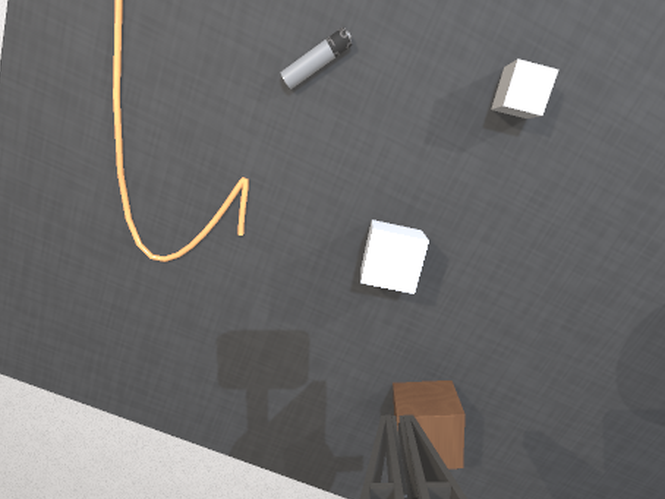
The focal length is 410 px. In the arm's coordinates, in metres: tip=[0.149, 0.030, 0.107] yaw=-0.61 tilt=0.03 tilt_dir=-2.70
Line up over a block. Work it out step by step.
Block: at (393, 256)
Going straight down, the gripper lands at: (379, 279)
Error right in the picture ≈ 0.008 m
Error up in the picture ≈ 0.014 m
Picture right, in the arm's axes = (cos(yaw), sin(yaw)) = (cos(-0.61), sin(-0.61)) = (0.820, -0.573)
Picture up, in the arm's axes = (-sin(yaw), cos(yaw)) = (0.573, 0.820)
Move = error right × picture right + error up × picture up = 0.008 × (0.820, -0.573) + 0.014 × (0.573, 0.820) = (0.015, 0.007) m
New position = tip + move = (0.149, 0.030) + (0.015, 0.007) = (0.164, 0.037) m
Length of the move = √(0.015² + 0.007²) = 0.017 m
Lined up already (within 0.02 m)? 0.017 < 0.02, so yes
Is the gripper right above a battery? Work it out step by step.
Battery: at (317, 57)
Going straight down, the gripper lands at: (379, 279)
Error right in the picture ≈ -0.034 m
Error up in the picture ≈ 0.126 m
Picture right, in the arm's axes = (cos(yaw), sin(yaw)) = (cos(-0.61), sin(-0.61)) = (0.820, -0.573)
Picture up, in the arm's axes = (-sin(yaw), cos(yaw)) = (0.573, 0.820)
Move = error right × picture right + error up × picture up = -0.034 × (0.820, -0.573) + 0.126 × (0.573, 0.820) = (0.044, 0.123) m
New position = tip + move = (0.149, 0.030) + (0.044, 0.123) = (0.193, 0.153) m
Length of the move = √(0.044² + 0.123²) = 0.131 m
Lined up (within 0.02 m)? 0.131 ≥ 0.02, so no
